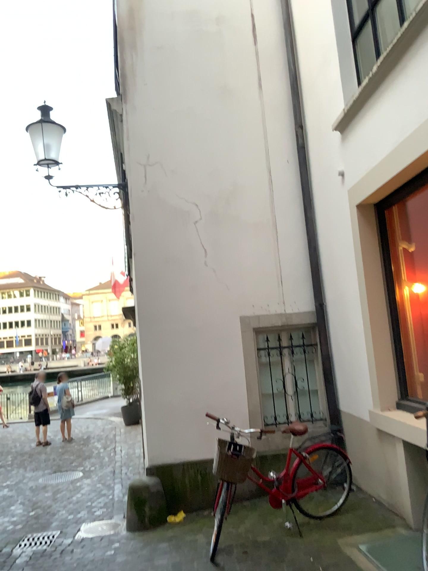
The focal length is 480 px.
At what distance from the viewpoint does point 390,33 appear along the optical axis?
4.13m

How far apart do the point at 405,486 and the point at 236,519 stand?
5.10 feet

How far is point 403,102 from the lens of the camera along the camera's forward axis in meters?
3.44

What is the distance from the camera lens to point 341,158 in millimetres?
4715

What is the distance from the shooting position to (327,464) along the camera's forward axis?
445 centimetres

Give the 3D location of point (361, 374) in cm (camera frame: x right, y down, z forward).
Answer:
(145, 93, 468)

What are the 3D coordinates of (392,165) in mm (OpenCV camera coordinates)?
(1392, -886, 3705)

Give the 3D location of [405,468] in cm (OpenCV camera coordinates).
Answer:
(157, 154, 388)

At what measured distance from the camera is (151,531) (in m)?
4.49

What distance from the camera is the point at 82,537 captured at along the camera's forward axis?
14.8ft

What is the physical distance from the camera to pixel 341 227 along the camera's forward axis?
4.84 metres

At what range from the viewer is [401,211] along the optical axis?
4.48 meters

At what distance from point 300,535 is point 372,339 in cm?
181

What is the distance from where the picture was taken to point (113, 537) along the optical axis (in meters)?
4.44
